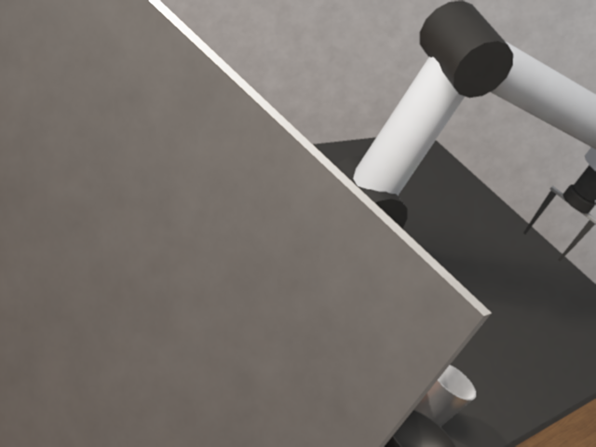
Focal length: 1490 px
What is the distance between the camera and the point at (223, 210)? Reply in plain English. It's roughly 1.72 metres from the lens.
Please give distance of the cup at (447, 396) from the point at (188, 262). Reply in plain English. The distance is about 0.69 metres.
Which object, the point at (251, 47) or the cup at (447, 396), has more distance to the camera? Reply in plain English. The point at (251, 47) lies farther out.
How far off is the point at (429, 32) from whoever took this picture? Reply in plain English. The point at (429, 32) sits about 2.39 metres away.
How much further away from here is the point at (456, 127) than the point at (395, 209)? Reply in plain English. Around 2.91 metres, I think.
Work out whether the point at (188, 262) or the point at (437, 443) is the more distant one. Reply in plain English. Farther: the point at (437, 443)
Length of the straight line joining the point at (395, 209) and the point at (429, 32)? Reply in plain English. It's about 0.31 metres.
